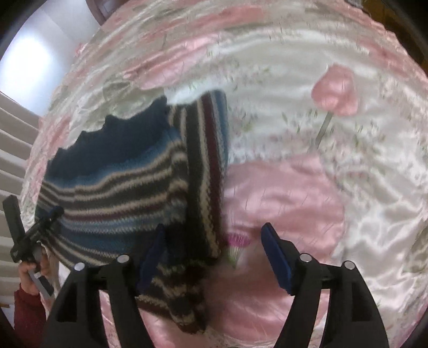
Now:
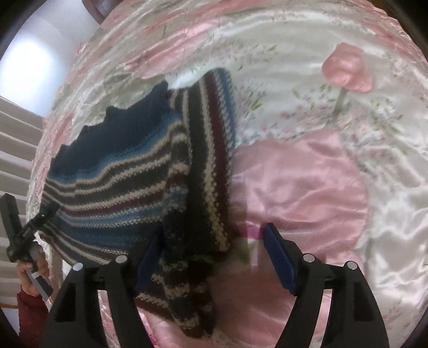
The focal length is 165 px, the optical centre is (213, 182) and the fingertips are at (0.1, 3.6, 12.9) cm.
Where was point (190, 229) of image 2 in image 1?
[187, 238]
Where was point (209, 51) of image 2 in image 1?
[207, 68]
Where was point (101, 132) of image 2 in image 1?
[100, 140]
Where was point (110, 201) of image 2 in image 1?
[110, 208]
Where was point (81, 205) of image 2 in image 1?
[80, 211]
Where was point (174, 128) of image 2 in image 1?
[174, 146]
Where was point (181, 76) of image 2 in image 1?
[180, 91]
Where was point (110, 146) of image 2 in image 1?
[110, 156]
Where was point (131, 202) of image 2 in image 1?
[131, 211]
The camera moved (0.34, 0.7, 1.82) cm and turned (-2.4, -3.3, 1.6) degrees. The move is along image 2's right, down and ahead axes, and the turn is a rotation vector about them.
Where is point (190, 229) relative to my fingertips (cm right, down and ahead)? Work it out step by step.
In image 1: (187, 238)
Lens distortion: small
Without the rotation = (187, 238) rotated by (2.4, 3.3, -1.6) degrees = (198, 231)
Disparity in x = 198 - 190 = 8 px, too small to triangulate
Depth by eye ≈ 10.9 cm
Right of the camera ≈ -1.6 cm
Down from the camera ≈ 3.3 cm
From the fingertips = (right, down, depth) - fingertips = (-1.6, 3.3, 10.9) - (0.1, 3.6, 12.9) = (-1.7, -0.3, -2.0) cm
Between the fingers? yes
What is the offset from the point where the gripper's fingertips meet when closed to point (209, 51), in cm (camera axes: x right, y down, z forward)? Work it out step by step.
In image 1: (207, 68)
Lens distortion: too large to triangulate
Depth by eye ≈ 18.0 cm
Right of the camera ≈ -0.7 cm
Down from the camera ≈ -18.6 cm
From the fingertips = (right, down, depth) - fingertips = (-0.7, -18.6, 18.0) - (0.1, 3.6, 12.9) = (-0.8, -22.2, 5.1) cm
Between the fingers? no
